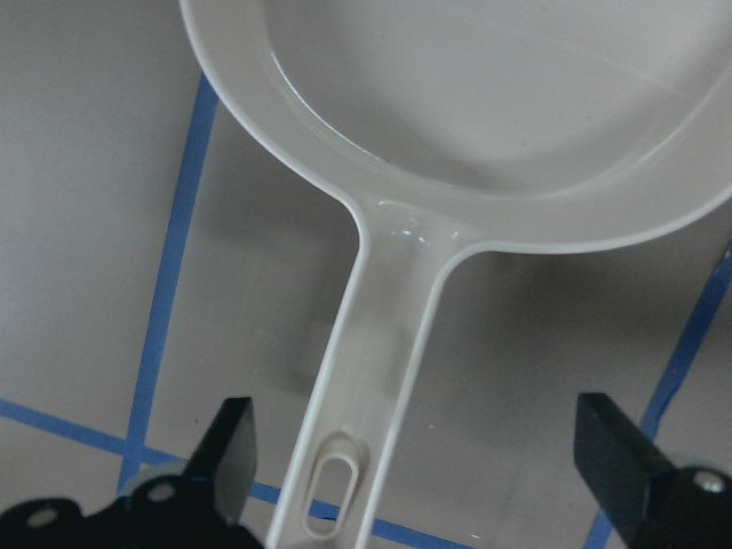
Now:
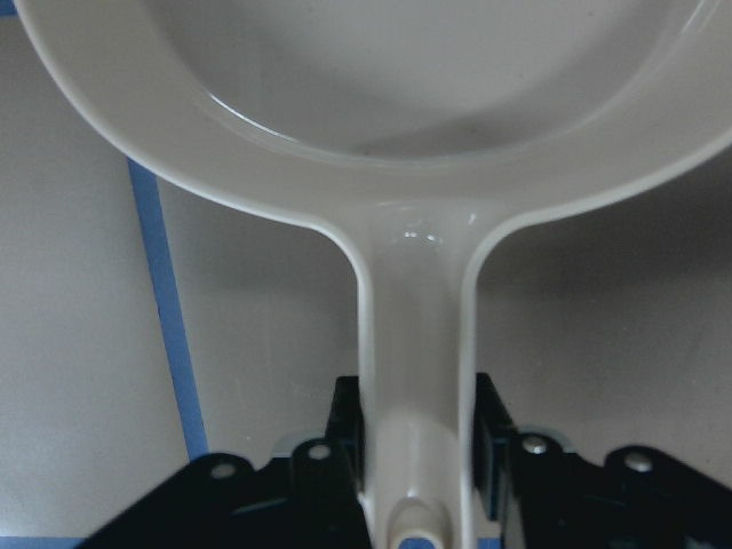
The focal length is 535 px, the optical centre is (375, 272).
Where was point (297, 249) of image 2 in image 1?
[307, 216]
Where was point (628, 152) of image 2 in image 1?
[590, 229]
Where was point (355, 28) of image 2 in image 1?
[421, 61]
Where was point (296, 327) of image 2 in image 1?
[280, 280]
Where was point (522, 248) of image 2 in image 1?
[484, 281]
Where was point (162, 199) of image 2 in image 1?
[214, 132]
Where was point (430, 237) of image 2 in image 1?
[421, 238]
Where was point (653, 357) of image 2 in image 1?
[555, 406]
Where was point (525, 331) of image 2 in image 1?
[463, 349]
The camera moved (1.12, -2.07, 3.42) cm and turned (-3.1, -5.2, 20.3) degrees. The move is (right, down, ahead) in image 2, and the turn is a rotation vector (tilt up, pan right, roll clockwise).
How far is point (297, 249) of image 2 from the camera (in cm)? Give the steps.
Same point in image 1: (307, 216)
Lens distortion: small
Without the rotation = (307, 216) rotated by (3.1, 5.2, -20.3) degrees = (334, 206)
Parallax in y = 206 - 249 = -43 px
Pixels from centre = 206 - 272 = -66 px
Depth = (focal length · move down - pixels from centre · move ahead) / parallax = (535 · (-2.07) - (-66) · 3.42) / (-43) = (-1107.45 - (-225.72)) / (-43) = -881.73 / (-43) = 20.5 cm
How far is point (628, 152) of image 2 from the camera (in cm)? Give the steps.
Same point in image 1: (590, 229)
Lens distortion: small
Without the rotation = (590, 229) rotated by (3.1, 5.2, -20.3) degrees = (615, 113)
Parallax in y = 113 - 152 = -39 px
Pixels from centre = 113 - 272 = -159 px
Depth = (focal length · move down - pixels from centre · move ahead) / parallax = (535 · (-2.07) - (-159) · 3.42) / (-39) = (-1107.45 - (-543.78)) / (-39) = -563.67 / (-39) = 14.5 cm
